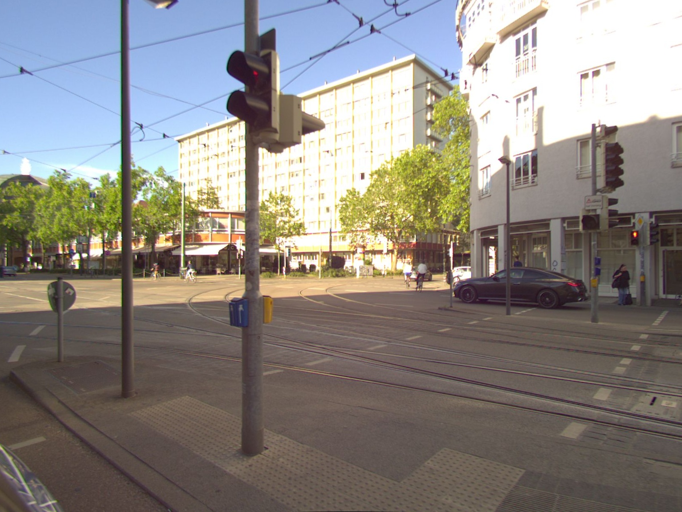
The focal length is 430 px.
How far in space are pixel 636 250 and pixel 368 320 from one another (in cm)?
1343

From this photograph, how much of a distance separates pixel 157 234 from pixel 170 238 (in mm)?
1610

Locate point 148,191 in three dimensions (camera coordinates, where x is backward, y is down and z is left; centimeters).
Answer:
(-5880, -858, 2632)

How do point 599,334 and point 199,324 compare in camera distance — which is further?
point 199,324

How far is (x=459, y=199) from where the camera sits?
116 ft

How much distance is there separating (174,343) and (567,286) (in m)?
12.3

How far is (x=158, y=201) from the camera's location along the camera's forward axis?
51.5 meters

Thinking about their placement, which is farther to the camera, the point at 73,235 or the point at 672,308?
the point at 73,235

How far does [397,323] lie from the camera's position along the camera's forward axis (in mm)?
12354

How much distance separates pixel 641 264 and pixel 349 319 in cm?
1391

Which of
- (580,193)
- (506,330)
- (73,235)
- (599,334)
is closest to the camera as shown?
(599,334)

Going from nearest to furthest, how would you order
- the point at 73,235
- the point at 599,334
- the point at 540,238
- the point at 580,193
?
the point at 599,334 → the point at 580,193 → the point at 540,238 → the point at 73,235

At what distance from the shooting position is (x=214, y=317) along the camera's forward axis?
51.8 feet

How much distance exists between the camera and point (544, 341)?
29.0ft

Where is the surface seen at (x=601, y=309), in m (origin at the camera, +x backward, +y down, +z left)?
(-15.84, 1.97, -9.85)

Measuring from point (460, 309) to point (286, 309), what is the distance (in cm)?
708

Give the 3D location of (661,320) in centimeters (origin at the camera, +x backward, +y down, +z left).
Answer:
(-1226, 184, -940)

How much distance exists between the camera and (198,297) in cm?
2989

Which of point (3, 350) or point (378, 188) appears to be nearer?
point (3, 350)

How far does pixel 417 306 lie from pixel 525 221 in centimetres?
643

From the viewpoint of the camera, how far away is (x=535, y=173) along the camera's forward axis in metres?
18.7

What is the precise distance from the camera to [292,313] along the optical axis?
53.6 feet

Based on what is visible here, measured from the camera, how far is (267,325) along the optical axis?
12776 millimetres
